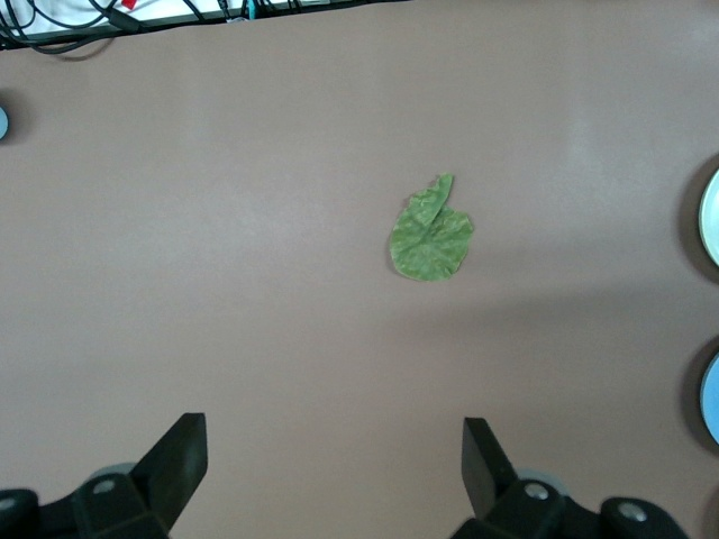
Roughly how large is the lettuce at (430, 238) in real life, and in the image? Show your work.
Real size: about 12.4 cm
Edges: (413, 194), (446, 279)
Size in pixels = sqrt((446 - 413)^2 + (279 - 194)^2) = 91 px
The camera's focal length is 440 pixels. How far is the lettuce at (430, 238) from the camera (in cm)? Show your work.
Depth = focal length * real size / size in pixels = 440 * 12.4 / 91 = 60.0 cm
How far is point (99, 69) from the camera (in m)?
0.59
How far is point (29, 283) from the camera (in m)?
0.62
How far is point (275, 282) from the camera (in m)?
0.61
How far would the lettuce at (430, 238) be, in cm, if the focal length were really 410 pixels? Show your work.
Depth = focal length * real size / size in pixels = 410 * 12.4 / 91 = 55.9 cm
